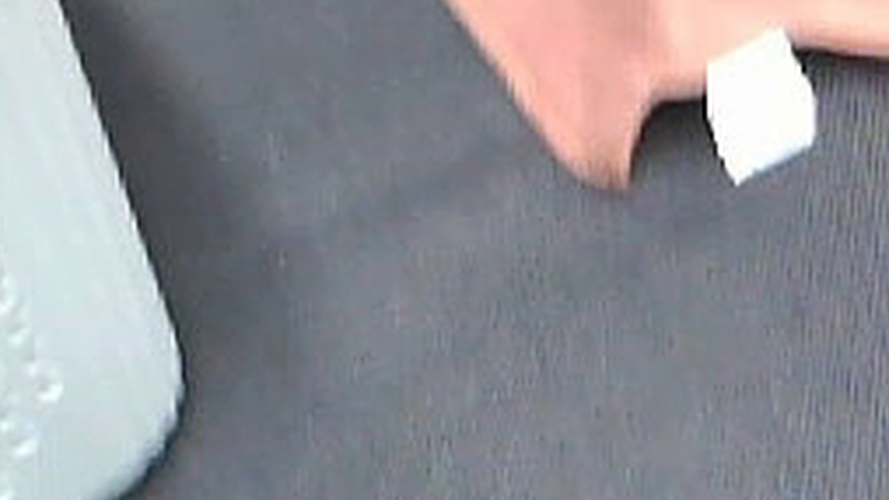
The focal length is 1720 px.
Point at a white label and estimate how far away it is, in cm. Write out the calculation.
Pixel: (757, 85)
Opposite edges: (731, 53), (784, 160)
Apparent span = √((784 - 731)² + (160 - 53)²) = 119 px
Physical span ≈ 3.3 cm
Depth = focal length · physical span / apparent span = 1720 · 3.3 / 119 = 47.7 cm
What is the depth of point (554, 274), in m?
0.459
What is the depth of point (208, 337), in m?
0.449
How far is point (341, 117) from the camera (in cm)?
49.7
